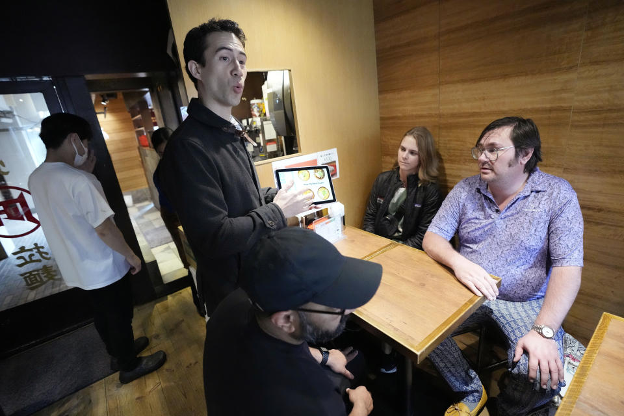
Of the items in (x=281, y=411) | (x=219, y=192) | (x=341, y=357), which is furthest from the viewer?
(x=341, y=357)

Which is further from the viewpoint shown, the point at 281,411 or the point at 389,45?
the point at 389,45

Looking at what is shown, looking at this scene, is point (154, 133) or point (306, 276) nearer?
point (306, 276)

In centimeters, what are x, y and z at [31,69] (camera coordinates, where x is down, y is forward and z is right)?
(-96, 192, -193)

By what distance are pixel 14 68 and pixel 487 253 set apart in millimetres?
3193

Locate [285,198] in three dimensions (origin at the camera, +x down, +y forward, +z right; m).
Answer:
(-0.04, 1.19, -0.11)

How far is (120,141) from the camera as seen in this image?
625cm

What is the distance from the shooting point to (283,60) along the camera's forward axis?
1958mm

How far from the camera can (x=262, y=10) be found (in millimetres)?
1820

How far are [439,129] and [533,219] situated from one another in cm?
104

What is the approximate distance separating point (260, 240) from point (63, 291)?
2646 mm

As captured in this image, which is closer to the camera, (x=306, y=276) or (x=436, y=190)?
(x=306, y=276)

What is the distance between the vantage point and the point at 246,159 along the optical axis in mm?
1211

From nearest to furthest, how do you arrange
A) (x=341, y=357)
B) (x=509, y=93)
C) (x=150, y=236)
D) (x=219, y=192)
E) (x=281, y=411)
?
1. (x=281, y=411)
2. (x=219, y=192)
3. (x=341, y=357)
4. (x=509, y=93)
5. (x=150, y=236)

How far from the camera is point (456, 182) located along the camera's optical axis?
2176 millimetres

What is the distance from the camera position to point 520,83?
1.71 m

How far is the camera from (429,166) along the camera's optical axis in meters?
2.10

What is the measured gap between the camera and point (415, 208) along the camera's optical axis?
2.12 metres

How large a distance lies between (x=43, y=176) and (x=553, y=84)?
2881 millimetres

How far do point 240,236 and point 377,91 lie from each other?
82.3 inches

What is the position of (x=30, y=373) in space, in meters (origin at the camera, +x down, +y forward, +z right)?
(1.24, 2.08, -2.10)

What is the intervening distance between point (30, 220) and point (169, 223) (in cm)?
98

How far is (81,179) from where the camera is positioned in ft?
5.00
